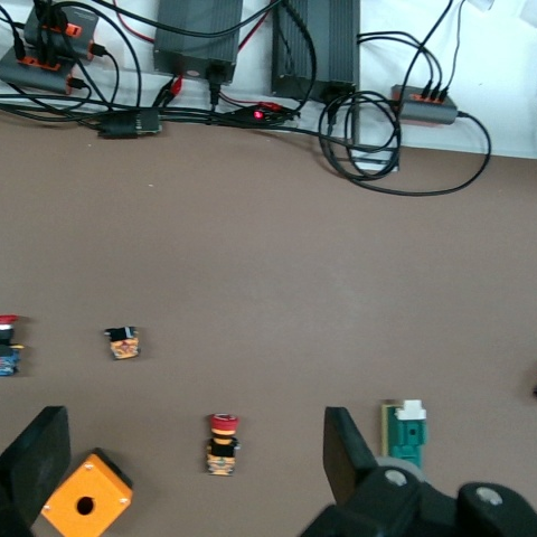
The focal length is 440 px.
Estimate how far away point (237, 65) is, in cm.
67.4
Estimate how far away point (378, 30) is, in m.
0.722
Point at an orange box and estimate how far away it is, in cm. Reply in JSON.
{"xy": [86, 503], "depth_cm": 51.4}
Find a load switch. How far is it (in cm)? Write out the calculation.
Pixel: (406, 431)
Opposite edges: (403, 401), (403, 460)
Apparent span = 460 - 401 = 59 px
Physical span ≈ 8.5 cm
Distance = focal length × physical span / apparent span = 440 × 8.5 / 59 = 63.4 cm
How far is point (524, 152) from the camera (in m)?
0.729
